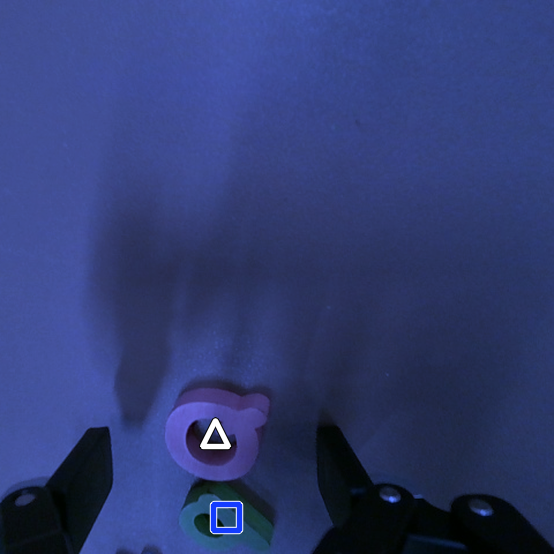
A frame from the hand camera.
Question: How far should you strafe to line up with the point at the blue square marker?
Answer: 0.5 cm right

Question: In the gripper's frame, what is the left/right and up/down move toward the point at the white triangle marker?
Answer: 0.1 cm right, then 0.7 cm up

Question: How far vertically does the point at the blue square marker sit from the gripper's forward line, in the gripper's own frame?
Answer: 2.3 cm down

